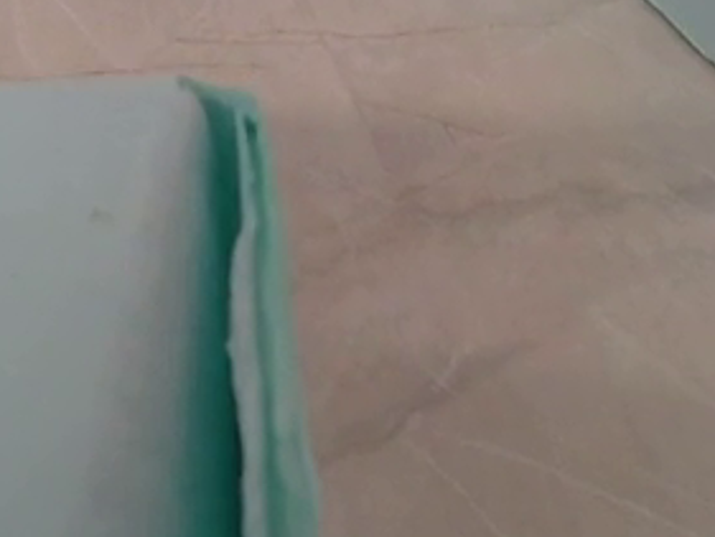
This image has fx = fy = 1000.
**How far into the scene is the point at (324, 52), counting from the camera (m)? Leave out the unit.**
0.200

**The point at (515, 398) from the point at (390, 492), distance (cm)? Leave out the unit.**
2.5

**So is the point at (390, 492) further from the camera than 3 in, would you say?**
yes

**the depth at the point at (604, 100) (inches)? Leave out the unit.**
7.5

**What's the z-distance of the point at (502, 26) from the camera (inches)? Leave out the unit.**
7.9

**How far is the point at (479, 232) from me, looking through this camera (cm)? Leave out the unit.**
17.9

